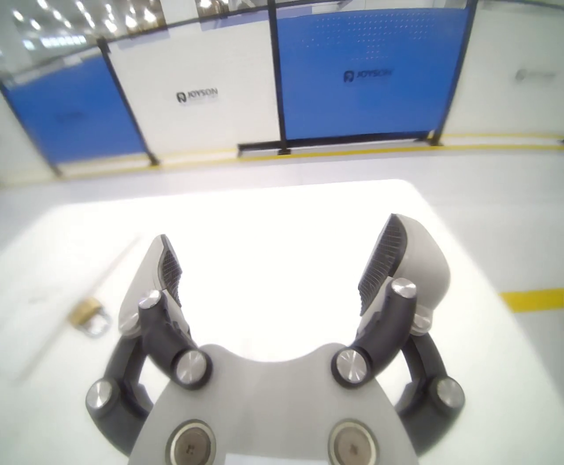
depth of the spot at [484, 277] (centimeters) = 28.5
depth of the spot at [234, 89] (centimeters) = 185.2
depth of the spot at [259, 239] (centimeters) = 39.5
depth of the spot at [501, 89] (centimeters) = 163.9
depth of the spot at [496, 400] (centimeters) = 18.6
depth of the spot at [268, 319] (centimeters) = 28.0
